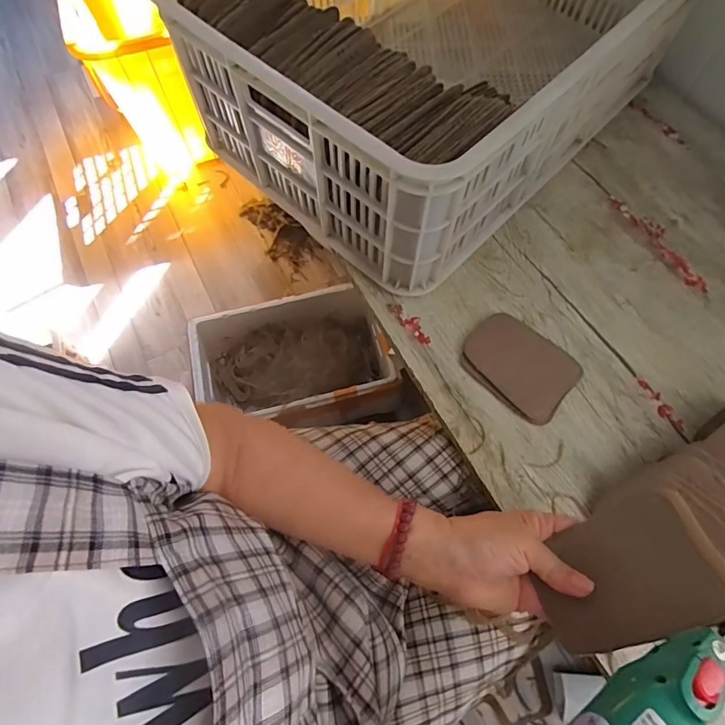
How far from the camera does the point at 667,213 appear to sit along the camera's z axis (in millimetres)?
625

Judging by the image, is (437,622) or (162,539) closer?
(162,539)

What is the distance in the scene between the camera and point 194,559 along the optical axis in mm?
219

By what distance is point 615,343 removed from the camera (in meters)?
0.538

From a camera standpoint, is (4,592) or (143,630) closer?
(4,592)

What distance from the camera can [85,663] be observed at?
182 millimetres

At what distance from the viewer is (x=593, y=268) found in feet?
1.934

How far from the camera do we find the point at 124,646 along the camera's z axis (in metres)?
0.195

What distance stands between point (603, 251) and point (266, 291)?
90.8cm

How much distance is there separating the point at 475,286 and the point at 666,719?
43.3 centimetres

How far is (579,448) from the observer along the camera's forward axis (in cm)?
48.4

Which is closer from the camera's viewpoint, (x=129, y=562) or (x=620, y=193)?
(x=129, y=562)

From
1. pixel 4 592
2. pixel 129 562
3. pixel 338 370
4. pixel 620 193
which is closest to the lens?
pixel 4 592

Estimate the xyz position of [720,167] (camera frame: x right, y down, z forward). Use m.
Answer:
(0.522, -0.285, 0.666)

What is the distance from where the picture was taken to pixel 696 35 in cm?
67.1

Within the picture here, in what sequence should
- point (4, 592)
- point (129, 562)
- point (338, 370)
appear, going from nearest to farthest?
point (4, 592)
point (129, 562)
point (338, 370)

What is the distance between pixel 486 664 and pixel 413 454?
206 mm

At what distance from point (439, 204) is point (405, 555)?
1.029ft

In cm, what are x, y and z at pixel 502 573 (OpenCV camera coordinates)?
(10.4, 15.7, 34.0)

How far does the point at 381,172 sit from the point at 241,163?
1.059ft

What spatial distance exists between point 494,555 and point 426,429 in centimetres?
19.0

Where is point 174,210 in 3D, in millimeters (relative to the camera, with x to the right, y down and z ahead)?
(-598, -483, 1452)

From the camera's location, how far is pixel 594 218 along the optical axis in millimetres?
626
